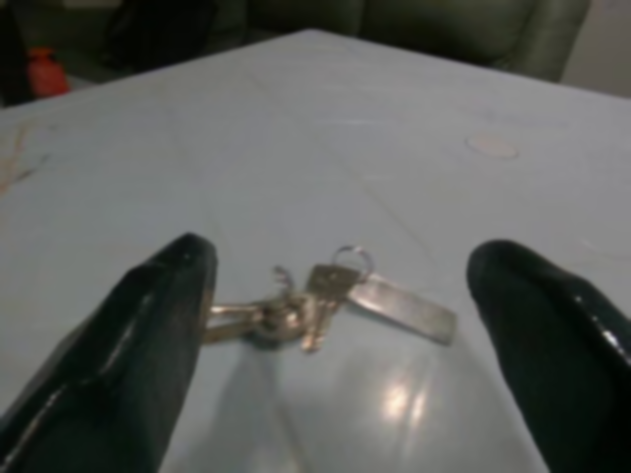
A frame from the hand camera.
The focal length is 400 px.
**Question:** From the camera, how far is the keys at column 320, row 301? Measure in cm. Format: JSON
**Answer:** {"value_cm": 19.4}

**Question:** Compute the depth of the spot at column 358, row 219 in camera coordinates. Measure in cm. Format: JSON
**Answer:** {"value_cm": 25.9}

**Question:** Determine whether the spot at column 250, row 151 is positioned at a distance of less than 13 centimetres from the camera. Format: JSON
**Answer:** {"value": false}

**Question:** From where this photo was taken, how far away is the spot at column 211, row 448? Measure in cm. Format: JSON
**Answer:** {"value_cm": 13.6}

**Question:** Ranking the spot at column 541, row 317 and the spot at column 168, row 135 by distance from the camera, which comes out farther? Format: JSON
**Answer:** {"value": "spot at column 168, row 135"}

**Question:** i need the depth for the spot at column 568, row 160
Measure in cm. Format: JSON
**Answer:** {"value_cm": 37.5}

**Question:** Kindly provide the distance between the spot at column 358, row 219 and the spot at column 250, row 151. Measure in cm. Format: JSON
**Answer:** {"value_cm": 12.2}

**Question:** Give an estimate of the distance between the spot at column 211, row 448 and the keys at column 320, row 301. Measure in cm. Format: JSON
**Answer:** {"value_cm": 8.1}

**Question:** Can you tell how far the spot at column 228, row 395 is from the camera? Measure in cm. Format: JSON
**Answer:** {"value_cm": 15.3}

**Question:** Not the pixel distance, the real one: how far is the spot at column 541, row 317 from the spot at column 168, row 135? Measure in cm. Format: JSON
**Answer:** {"value_cm": 33.0}

